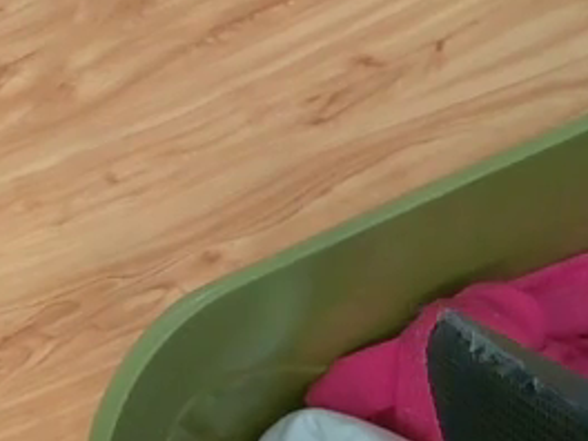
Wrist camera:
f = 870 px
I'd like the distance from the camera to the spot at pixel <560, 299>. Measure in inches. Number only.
13.3
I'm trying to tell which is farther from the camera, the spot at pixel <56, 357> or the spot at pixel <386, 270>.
spot at pixel <56, 357>
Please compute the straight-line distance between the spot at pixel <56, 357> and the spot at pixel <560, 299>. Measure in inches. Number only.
10.4
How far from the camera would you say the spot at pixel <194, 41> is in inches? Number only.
20.7
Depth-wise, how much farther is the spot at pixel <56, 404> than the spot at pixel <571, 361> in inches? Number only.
4.7
